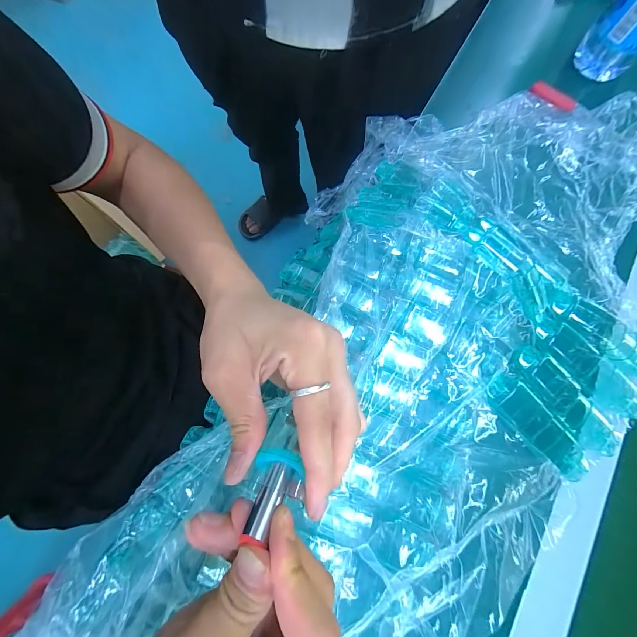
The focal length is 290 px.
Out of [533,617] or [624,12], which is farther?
[624,12]

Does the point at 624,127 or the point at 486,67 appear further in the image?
the point at 486,67

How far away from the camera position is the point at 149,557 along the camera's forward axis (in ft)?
0.682

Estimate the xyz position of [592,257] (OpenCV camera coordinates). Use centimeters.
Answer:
(29.0, -6.4, 30.5)

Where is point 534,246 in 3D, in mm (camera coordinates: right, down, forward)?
(235, -78, 313)

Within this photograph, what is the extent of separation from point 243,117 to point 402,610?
27.46 inches

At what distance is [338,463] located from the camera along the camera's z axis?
15.6 centimetres

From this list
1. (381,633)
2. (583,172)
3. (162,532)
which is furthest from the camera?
(583,172)

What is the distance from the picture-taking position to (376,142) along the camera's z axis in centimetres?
35.5

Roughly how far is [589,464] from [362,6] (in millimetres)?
470

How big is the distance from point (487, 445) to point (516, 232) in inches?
8.94

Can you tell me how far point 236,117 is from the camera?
1.802 feet

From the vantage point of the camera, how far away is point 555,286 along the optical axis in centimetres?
29.7

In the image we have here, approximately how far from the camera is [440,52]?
1.138 ft

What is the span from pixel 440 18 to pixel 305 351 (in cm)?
36.6

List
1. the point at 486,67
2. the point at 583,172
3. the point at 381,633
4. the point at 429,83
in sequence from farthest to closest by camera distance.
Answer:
the point at 486,67
the point at 429,83
the point at 583,172
the point at 381,633

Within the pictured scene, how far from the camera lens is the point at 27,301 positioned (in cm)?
27.0

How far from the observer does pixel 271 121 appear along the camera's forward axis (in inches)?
21.43

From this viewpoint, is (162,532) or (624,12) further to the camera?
(624,12)

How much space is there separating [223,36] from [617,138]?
19.62 inches

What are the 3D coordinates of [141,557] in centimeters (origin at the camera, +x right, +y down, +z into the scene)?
(-12.8, 17.3, 20.8)

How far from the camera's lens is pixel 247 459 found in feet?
0.490

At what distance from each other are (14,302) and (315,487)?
1.049 feet
